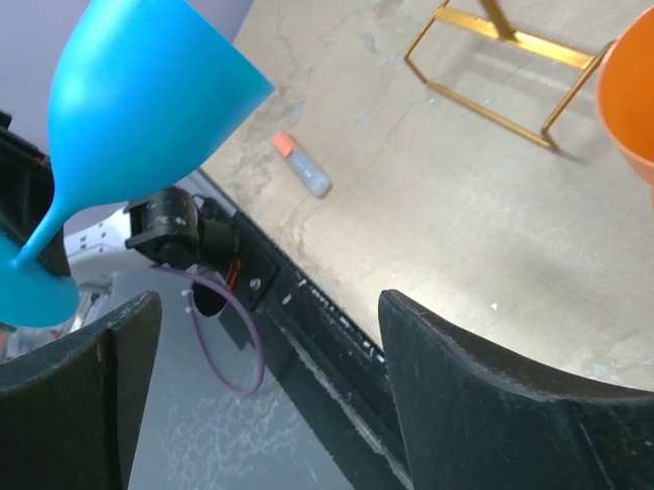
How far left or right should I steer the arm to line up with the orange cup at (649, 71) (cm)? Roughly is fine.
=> Roughly 17 centimetres to the right for the orange cup at (649, 71).
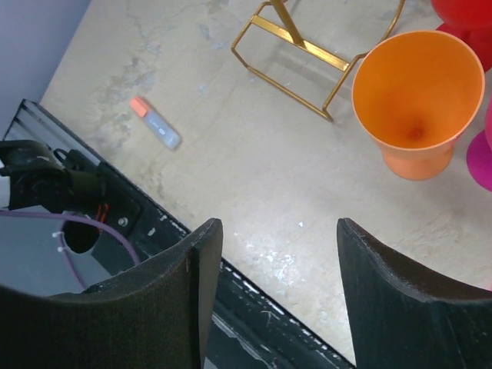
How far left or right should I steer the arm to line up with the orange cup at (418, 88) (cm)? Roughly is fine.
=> Roughly 11 centimetres to the right for the orange cup at (418, 88).
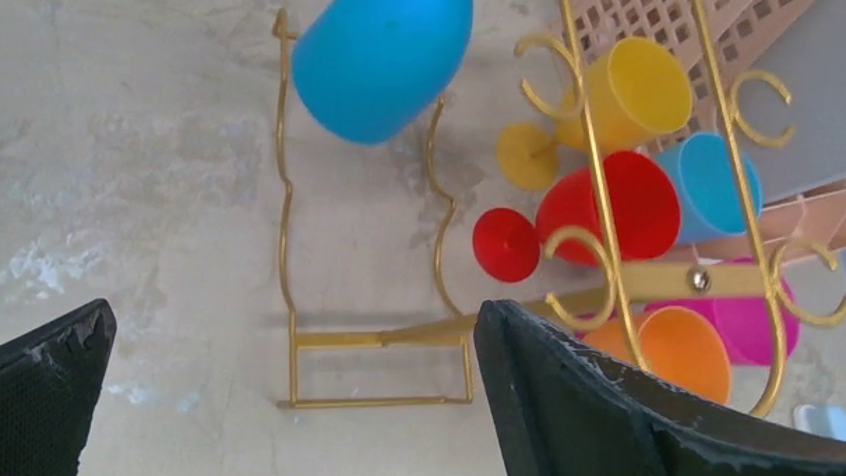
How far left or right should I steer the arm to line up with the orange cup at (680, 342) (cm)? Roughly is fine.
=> Roughly 27 centimetres to the right for the orange cup at (680, 342).
